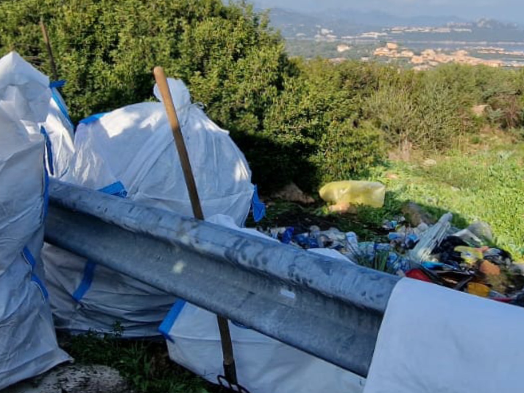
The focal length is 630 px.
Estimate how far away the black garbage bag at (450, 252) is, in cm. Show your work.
Opposite edges: (435, 246), (468, 246)
Physical size ≈ 27.1 cm
Size in the image = 468 − 435 = 33 px
Depth = focal length × physical size ÷ size in the image = 630 × 27.1 ÷ 33 = 517.4 cm
